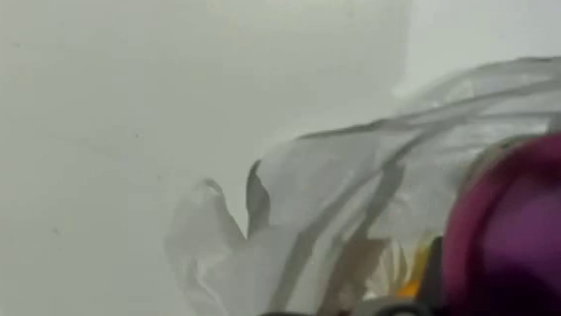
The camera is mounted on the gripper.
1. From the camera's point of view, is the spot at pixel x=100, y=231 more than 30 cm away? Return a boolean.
true
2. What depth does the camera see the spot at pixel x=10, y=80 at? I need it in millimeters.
Somewhere near 373 mm.
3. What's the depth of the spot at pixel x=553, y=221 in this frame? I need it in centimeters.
About 12.6 cm from the camera.
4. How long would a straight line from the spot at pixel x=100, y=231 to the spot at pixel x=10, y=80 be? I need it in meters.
0.084 m or so.
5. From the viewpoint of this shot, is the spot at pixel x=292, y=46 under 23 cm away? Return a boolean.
false
